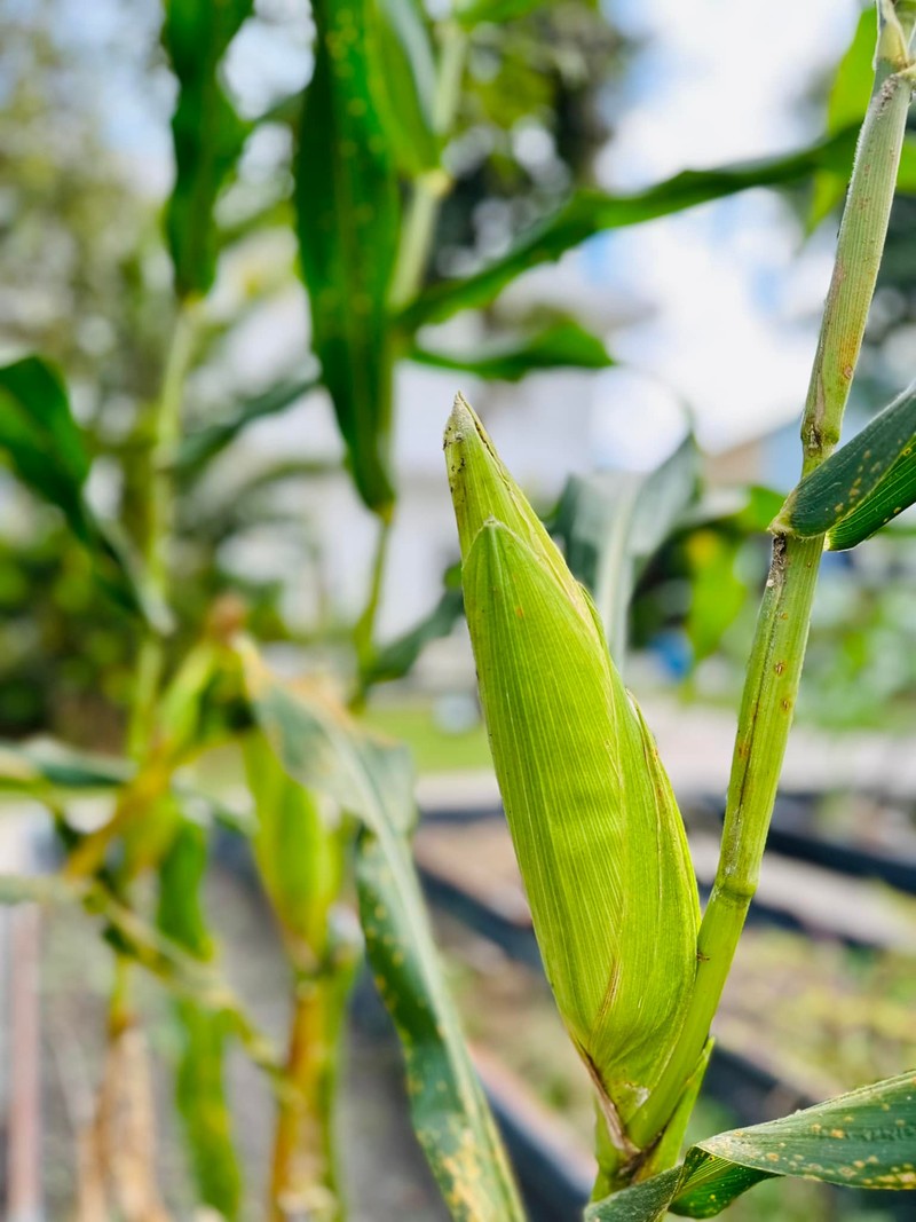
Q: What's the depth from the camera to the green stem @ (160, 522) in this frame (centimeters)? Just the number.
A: 88.8
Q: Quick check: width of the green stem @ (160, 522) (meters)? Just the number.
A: 0.016
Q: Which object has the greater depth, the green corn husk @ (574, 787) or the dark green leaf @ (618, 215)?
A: dark green leaf
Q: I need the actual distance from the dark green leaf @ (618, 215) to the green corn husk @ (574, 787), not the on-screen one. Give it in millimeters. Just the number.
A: 391
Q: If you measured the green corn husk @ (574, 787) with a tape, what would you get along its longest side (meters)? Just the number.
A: 0.225
